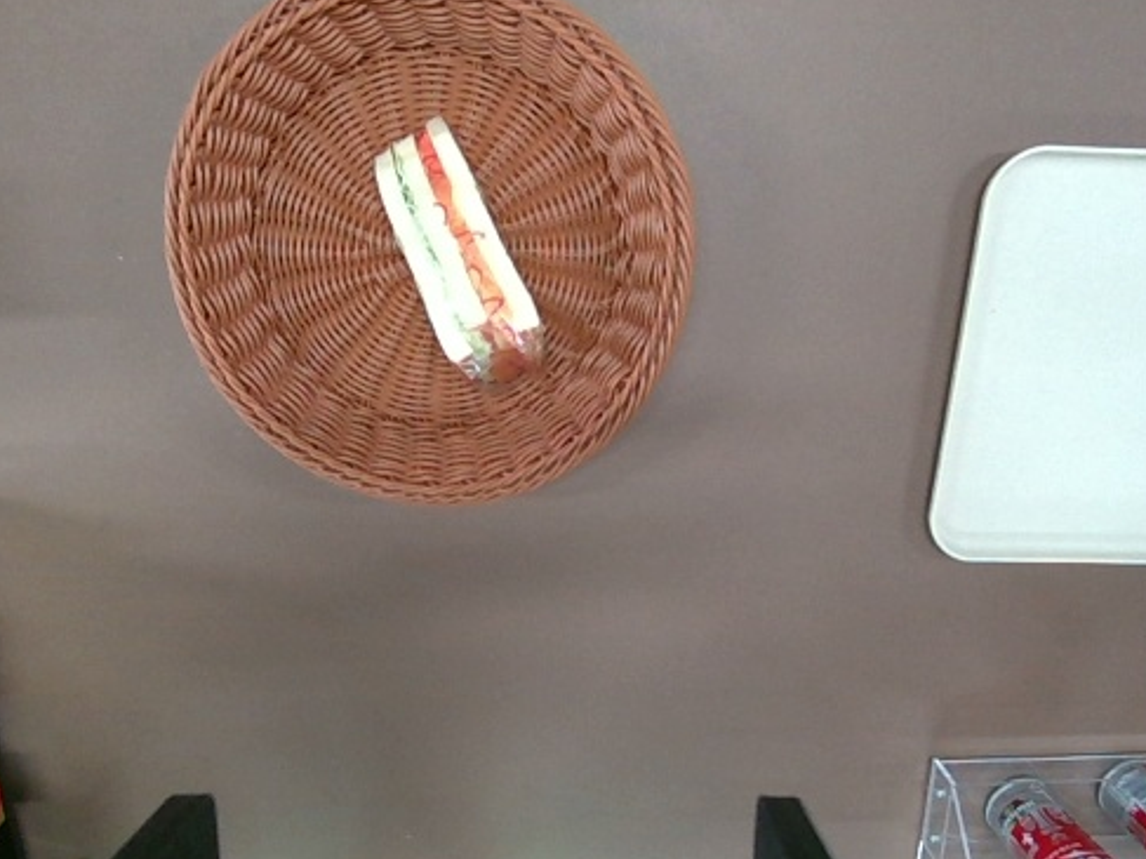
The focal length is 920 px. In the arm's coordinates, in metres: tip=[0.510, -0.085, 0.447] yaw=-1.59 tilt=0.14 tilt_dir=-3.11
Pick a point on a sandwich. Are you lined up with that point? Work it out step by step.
Sandwich: pixel (462, 252)
Where the gripper would land: (532, 392)
Gap right in the picture ≈ -0.033 m
Gap up in the picture ≈ 0.088 m
Picture right, in the arm's axes = (cos(yaw), sin(yaw)) = (cos(-1.59), sin(-1.59)) = (-0.019, -1.000)
Picture up, in the arm's axes = (-sin(yaw), cos(yaw)) = (1.000, -0.019)
Move = gap right × picture right + gap up × picture up = -0.033 × (-0.019, -1.000) + 0.088 × (1.000, -0.019) = (0.089, 0.031) m
Goal = tip + move = (0.510, -0.085) + (0.089, 0.031) = (0.599, -0.054) m
Distance to move = √(0.089² + 0.031²) = 0.094 m
Lined up (within 0.02 m)? 0.094 ≥ 0.02, so no
